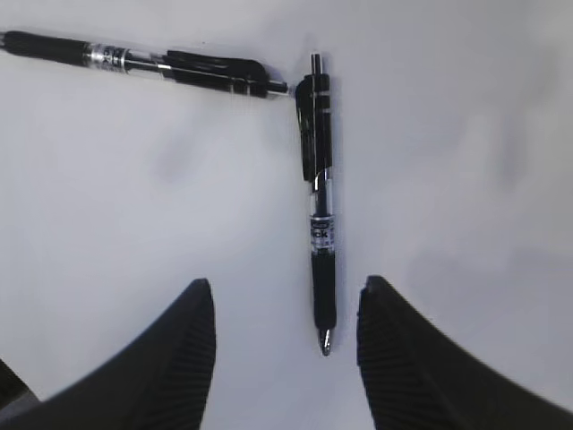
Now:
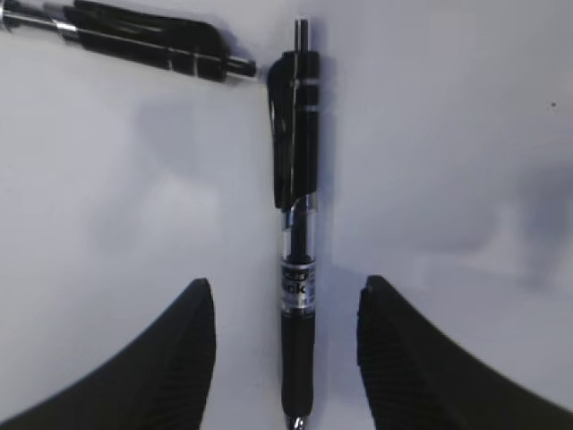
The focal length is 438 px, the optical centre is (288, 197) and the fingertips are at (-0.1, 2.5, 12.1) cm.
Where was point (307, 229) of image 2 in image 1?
[326, 192]
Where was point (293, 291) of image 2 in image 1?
[319, 236]
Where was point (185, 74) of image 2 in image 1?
[241, 94]
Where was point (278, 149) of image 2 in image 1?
[304, 140]
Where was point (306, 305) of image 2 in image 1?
[328, 245]
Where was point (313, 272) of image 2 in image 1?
[333, 223]
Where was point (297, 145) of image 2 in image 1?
[317, 136]
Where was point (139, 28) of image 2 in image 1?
[210, 66]
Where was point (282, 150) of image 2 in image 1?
[307, 140]
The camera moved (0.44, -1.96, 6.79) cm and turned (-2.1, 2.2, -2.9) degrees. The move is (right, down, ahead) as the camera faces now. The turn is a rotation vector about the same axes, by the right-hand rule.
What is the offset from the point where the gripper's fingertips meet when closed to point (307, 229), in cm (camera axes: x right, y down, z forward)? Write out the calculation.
Same point in image 1: (326, 192)
Lens distortion: small
Without the rotation = (326, 192) rotated by (2.1, -2.2, 2.9) degrees = (310, 177)
Shift in y = 177 - 229 = -52 px
Pixels from centre = 177 - 197 = -20 px
Depth = (focal length * move down - pixels from centre * move ahead) / shift = (438 * (-1.96) - (-20) * 6.79) / (-52) = (-858.48 - (-135.8)) / (-52) = -722.68 / (-52) = 13.9 cm
Right of the camera = (x - centre x) * depth / focal length = (307 - 288) * 13.9 / 438 = 0.6 cm
Down from the camera = (y - centre y) * depth / focal length = (229 - 197) * 13.9 / 438 = 1.0 cm
Offset = (right, down, depth) - fingertips = (0.6, 1.0, 13.9) - (-0.1, 2.5, 12.1) = (0.7, -1.5, 1.8) cm
Would closing now pinch that exact spot? no
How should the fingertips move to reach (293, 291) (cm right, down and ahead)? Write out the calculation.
Same point in image 1: (319, 236)
Lens distortion: small
Without the rotation = (319, 236) rotated by (2.1, -2.2, 2.9) degrees = (300, 221)
Shift in y = 221 - 291 = -70 px
Pixels from centre = 221 - 197 = 24 px
Depth = (focal length * move down - pixels from centre * move ahead) / shift = (438 * (-1.96) - 24 * 6.79) / (-70) = (-858.48 - 162.96) / (-70) = -1021.44 / (-70) = 14.6 cm
Right of the camera = (x - centre x) * depth / focal length = (293 - 288) * 14.6 / 438 = 0.2 cm
Down from the camera = (y - centre y) * depth / focal length = (291 - 197) * 14.6 / 438 = 3.1 cm
Offset = (right, down, depth) - fingertips = (0.2, 3.1, 14.6) - (-0.1, 2.5, 12.1) = (0.3, 0.6, 2.5) cm
Would closing now pinch that exact spot? no
